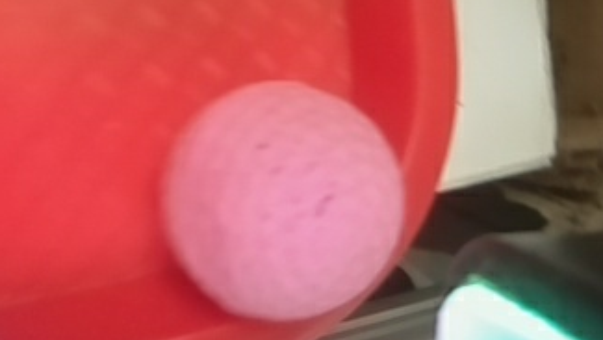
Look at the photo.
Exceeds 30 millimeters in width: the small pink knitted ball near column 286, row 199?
Yes

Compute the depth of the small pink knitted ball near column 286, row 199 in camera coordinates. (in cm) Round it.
9 centimeters

